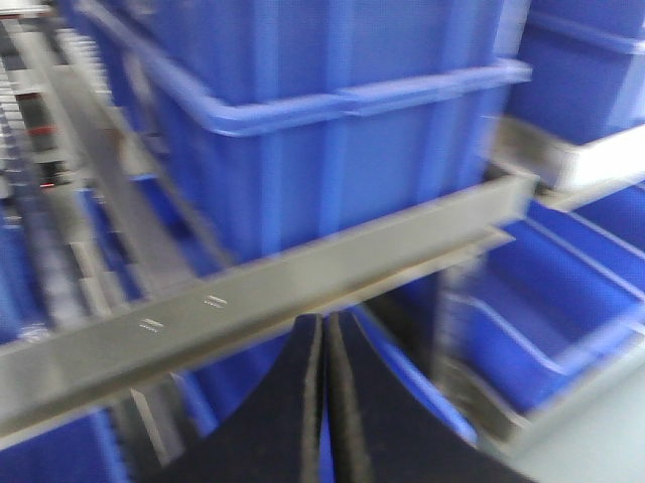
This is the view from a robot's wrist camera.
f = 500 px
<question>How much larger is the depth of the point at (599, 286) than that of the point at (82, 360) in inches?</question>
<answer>25.6</answer>
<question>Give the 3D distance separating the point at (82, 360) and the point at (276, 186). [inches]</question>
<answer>9.0</answer>
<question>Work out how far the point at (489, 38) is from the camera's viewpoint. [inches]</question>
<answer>20.4</answer>
